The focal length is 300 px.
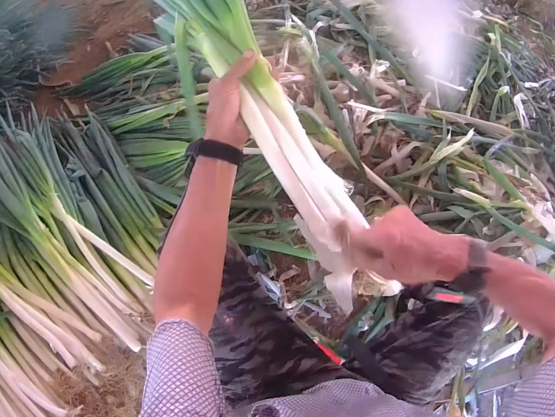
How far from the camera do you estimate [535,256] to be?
57.9 cm

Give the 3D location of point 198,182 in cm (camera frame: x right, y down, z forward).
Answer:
(-9.7, -3.1, 35.3)

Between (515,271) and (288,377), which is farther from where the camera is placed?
(288,377)

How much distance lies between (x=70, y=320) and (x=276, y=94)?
2.275 feet

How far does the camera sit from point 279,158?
362mm

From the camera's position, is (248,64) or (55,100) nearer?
(248,64)

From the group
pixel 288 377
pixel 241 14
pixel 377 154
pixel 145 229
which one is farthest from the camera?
pixel 377 154

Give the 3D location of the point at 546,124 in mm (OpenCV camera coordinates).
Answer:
(1323, -400, 959)

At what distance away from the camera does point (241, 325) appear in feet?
1.37

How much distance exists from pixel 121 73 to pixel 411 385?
4.172ft

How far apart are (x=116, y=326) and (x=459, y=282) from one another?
707mm

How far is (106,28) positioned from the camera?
102.3 cm

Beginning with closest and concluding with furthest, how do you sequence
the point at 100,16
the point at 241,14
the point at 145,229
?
the point at 241,14, the point at 145,229, the point at 100,16

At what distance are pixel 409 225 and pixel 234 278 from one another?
10.19 inches

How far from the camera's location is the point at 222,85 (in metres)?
0.34

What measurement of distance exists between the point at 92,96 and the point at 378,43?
1.20 m

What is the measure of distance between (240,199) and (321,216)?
22.16 inches

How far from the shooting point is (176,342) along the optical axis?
0.853 feet

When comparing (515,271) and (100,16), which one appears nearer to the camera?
(515,271)

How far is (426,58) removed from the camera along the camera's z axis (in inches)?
41.18

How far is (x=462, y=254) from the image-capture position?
28.2cm

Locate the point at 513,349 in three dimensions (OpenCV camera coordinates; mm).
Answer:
(541, 347, 469)

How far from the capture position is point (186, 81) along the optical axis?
0.47 meters
